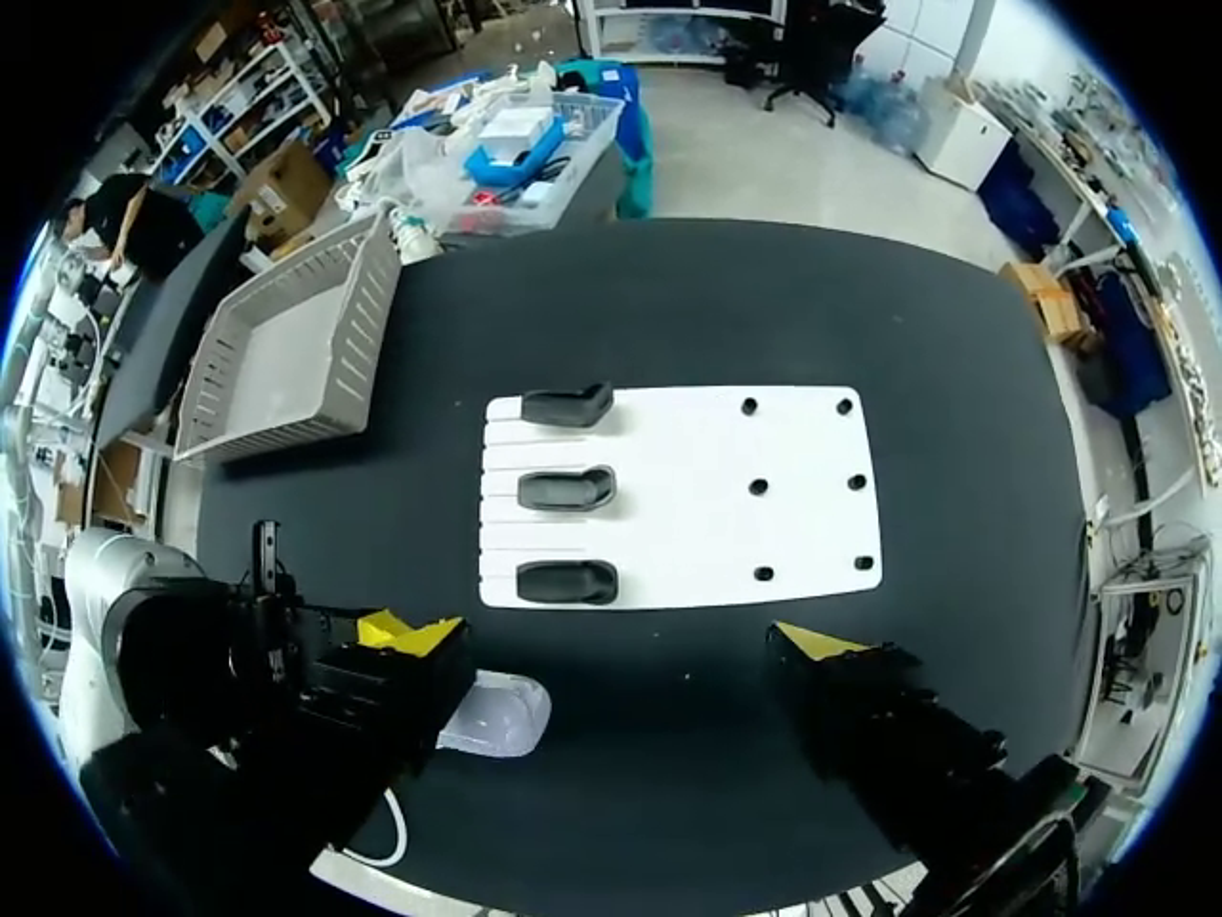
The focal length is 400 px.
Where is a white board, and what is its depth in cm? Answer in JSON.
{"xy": [684, 533], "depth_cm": 27.4}
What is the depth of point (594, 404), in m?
0.265
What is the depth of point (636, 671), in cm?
26.4
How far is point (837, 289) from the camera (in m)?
0.315
